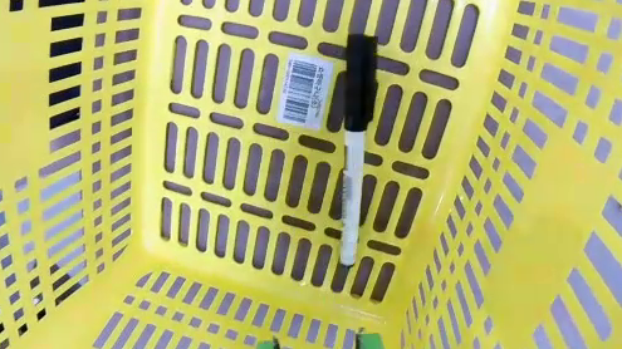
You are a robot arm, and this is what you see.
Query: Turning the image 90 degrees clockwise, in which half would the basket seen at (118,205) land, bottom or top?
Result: top
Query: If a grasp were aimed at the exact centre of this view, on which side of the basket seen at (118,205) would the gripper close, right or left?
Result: right
